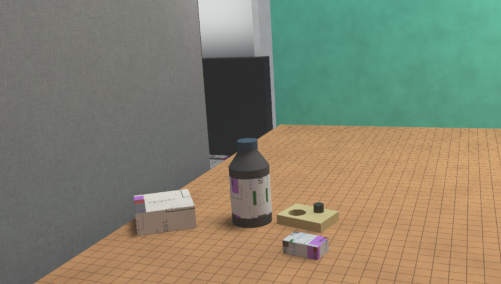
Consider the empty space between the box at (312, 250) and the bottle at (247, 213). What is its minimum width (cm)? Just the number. 8.0
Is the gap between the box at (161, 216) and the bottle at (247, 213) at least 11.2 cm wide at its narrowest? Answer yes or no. No.
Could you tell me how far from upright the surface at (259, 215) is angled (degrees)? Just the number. 1
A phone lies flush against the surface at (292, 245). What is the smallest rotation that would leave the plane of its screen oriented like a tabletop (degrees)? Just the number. 90
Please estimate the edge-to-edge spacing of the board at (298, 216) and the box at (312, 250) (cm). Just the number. 4.7
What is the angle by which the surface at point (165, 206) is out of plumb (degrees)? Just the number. 88
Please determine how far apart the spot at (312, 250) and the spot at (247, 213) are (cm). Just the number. 14.1
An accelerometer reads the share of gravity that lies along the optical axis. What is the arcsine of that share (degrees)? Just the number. 13
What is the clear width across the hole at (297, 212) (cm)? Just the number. 2.7
